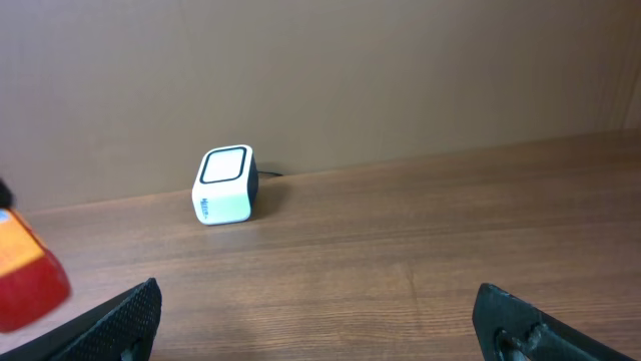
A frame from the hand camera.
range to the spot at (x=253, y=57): 21.6 inches
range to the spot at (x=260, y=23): 20.6 inches
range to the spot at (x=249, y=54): 21.6 inches
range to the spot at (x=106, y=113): 23.7 inches
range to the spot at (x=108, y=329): 2.8 inches
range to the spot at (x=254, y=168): 21.9 inches
